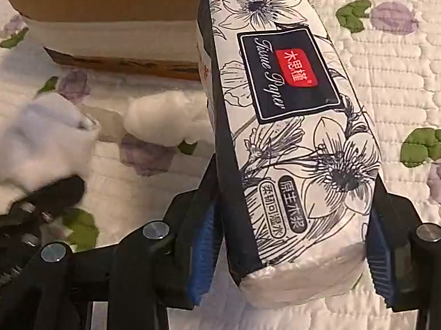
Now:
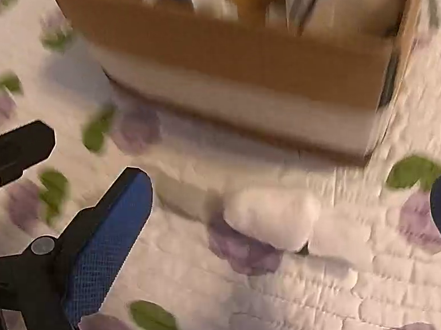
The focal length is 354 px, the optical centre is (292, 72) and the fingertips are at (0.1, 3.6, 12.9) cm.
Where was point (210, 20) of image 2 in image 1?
out of view
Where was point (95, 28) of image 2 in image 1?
[32, 7]
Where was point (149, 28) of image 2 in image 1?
out of view
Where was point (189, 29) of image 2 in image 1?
out of view
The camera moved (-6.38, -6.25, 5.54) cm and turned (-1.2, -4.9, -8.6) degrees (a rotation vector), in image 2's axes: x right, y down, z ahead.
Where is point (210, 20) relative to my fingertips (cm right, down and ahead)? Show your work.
Same point in image 1: out of view, so can't triangulate
Estimated depth ≈ 15.0 cm
Right of the camera ≈ -3.6 cm
Down from the camera ≈ -2.3 cm
Offset = (right, down, depth) - fingertips = (-3.6, -2.3, 15.0) - (0.1, 3.6, 12.9) = (-3.7, -5.9, 2.1) cm
Between the fingers? no
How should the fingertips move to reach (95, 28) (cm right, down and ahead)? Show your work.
Same point in image 1: (32, 7)
Lens distortion: too large to triangulate
Estimated depth ≈ 19.4 cm
Right of the camera ≈ -12.2 cm
Down from the camera ≈ -2.7 cm
Offset = (right, down, depth) - fingertips = (-12.2, -2.7, 19.4) - (0.1, 3.6, 12.9) = (-12.3, -6.3, 6.5) cm
Between the fingers? no
